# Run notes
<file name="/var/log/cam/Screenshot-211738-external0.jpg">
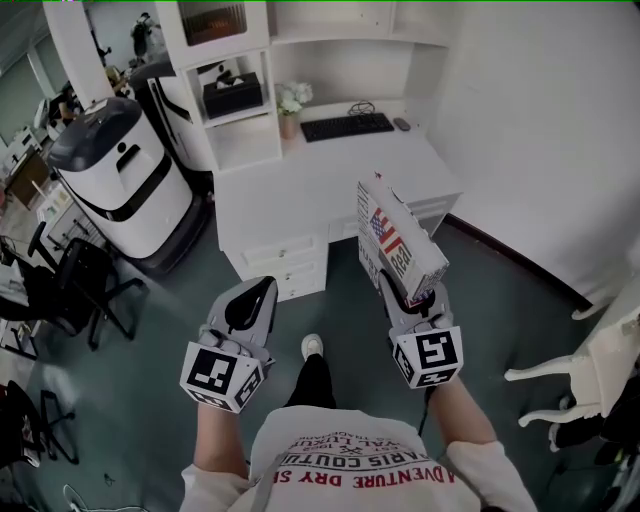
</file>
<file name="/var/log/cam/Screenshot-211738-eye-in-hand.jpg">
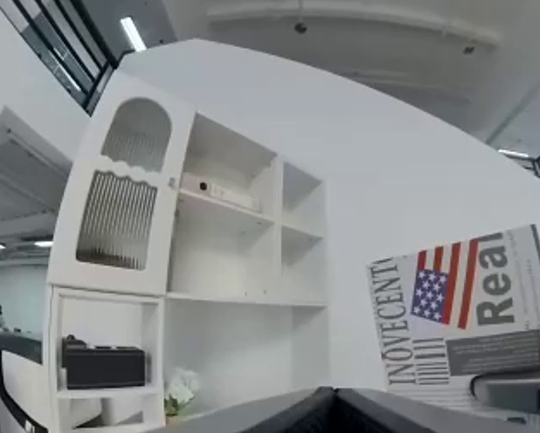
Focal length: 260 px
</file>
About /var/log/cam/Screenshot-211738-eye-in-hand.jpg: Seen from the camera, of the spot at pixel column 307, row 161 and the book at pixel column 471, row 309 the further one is the spot at pixel column 307, row 161.
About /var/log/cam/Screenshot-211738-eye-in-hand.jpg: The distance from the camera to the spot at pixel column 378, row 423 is 0.06 m.
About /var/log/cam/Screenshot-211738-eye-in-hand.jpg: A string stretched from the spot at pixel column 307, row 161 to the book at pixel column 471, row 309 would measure 1.41 m.
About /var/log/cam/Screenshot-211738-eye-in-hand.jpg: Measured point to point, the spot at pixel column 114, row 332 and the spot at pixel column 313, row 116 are 1.71 m apart.
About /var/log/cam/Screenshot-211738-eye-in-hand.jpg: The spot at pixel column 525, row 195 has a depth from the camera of 1.33 m.
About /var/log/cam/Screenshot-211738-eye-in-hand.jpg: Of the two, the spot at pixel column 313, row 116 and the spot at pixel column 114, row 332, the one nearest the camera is the spot at pixel column 114, row 332.
